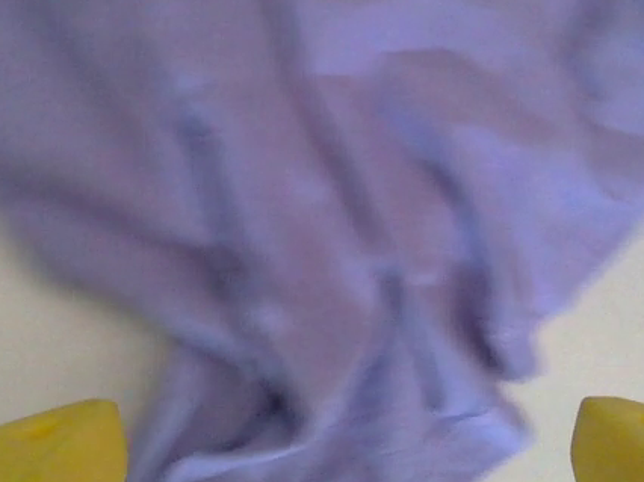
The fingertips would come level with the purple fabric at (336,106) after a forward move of 157 millimeters.
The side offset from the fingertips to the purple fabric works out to 4 millimeters to the left.
